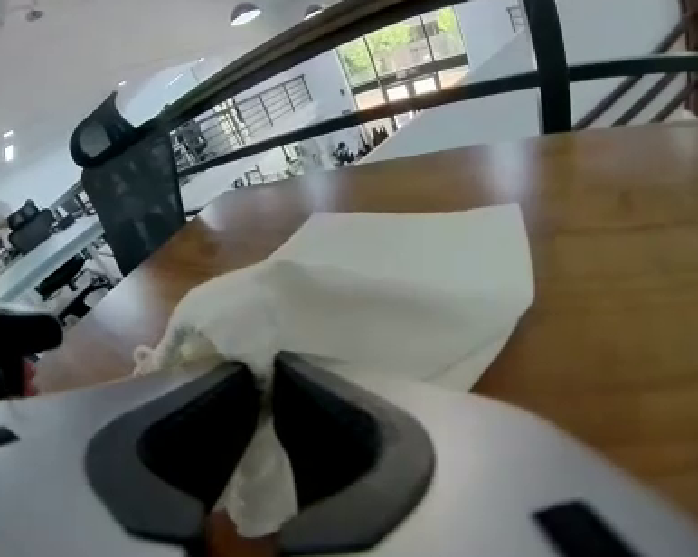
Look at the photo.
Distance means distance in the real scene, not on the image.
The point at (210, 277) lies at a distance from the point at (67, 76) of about 5018mm.
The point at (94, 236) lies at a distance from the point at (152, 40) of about 4390mm.
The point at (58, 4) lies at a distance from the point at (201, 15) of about 2535mm.
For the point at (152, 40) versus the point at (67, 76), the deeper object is the point at (152, 40).
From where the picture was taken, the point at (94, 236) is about 961mm away.
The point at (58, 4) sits 955mm from the camera.
